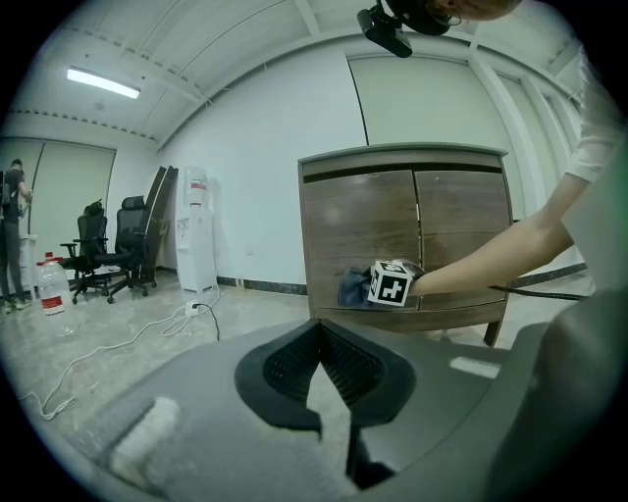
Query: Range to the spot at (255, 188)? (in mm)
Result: 1226 mm
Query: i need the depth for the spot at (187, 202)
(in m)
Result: 1.207 m
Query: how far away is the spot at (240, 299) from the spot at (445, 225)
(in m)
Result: 1.327 m
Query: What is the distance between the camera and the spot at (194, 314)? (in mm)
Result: 775 mm
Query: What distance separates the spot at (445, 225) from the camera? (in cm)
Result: 35.8 cm
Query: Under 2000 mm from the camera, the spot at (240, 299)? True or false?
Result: true
